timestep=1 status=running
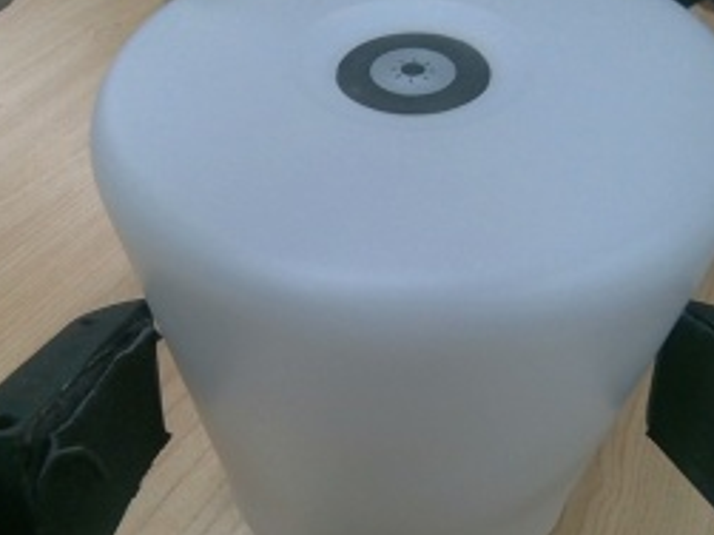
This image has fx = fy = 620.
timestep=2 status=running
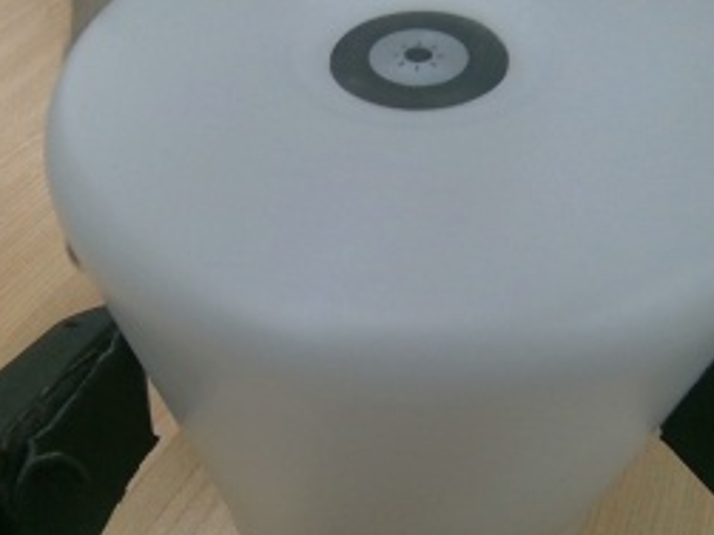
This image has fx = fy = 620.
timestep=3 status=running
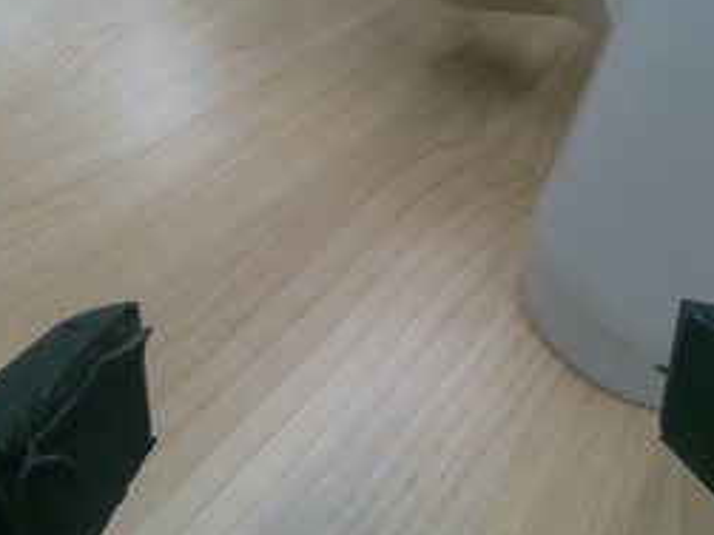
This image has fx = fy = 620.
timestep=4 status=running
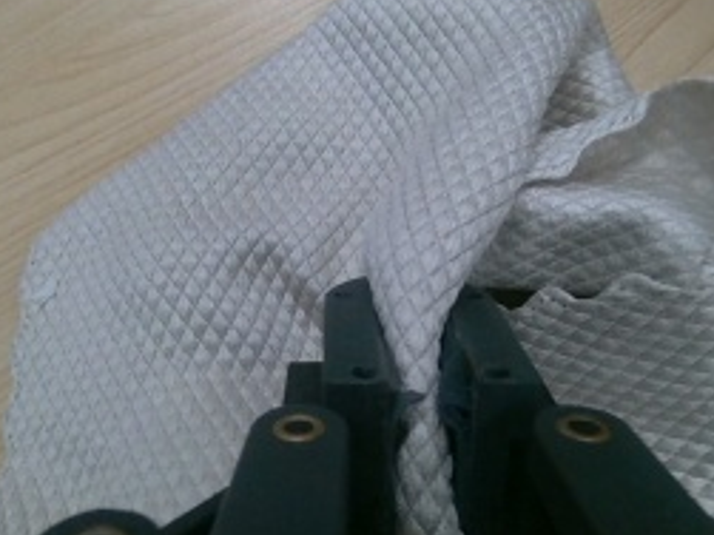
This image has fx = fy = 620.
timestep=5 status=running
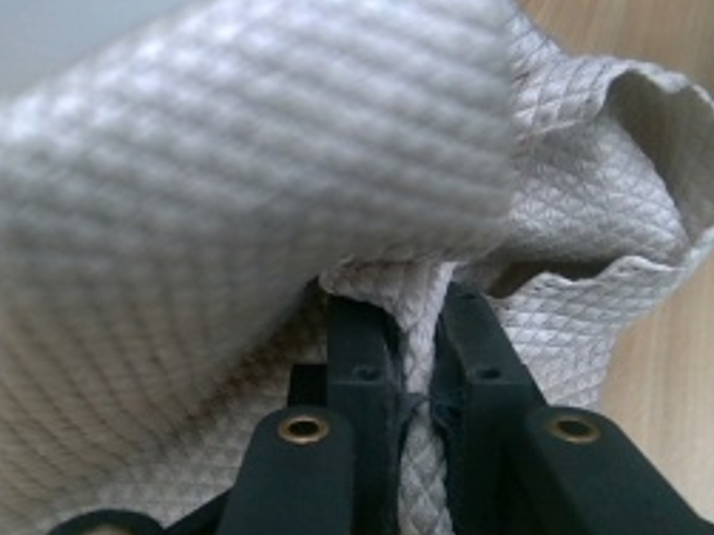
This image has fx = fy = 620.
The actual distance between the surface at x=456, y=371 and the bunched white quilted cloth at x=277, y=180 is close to 3 cm.
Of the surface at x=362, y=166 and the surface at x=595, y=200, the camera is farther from the surface at x=595, y=200.
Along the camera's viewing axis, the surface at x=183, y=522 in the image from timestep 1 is 16 cm out.
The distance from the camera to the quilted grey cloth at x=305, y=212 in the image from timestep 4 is 11 cm.
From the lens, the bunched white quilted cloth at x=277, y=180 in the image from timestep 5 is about 7 cm away.
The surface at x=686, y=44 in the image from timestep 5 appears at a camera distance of 26 cm.
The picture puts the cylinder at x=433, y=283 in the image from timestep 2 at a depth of 5 cm.
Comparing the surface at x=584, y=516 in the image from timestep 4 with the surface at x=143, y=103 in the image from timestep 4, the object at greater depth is the surface at x=143, y=103 in the image from timestep 4.
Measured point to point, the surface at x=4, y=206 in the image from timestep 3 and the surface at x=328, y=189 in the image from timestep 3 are 11 cm apart.
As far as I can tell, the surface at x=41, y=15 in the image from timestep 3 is 28 cm from the camera.
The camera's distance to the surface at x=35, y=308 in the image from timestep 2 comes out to 20 cm.
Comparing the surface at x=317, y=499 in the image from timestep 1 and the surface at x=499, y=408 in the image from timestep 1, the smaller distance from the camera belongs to the surface at x=499, y=408 in the image from timestep 1.
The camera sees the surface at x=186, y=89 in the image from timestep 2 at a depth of 6 cm.
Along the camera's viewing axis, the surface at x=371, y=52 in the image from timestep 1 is 8 cm out.
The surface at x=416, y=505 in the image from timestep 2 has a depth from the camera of 6 cm.
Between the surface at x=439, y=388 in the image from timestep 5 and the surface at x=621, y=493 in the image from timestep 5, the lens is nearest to the surface at x=621, y=493 in the image from timestep 5.
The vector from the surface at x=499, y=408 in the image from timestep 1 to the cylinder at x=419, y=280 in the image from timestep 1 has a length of 3 cm.
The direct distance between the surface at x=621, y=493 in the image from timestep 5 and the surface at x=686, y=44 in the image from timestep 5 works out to 25 cm.
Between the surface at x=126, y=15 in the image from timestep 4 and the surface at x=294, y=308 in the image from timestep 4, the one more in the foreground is the surface at x=294, y=308 in the image from timestep 4.
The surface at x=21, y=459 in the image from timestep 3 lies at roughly 6 cm from the camera.
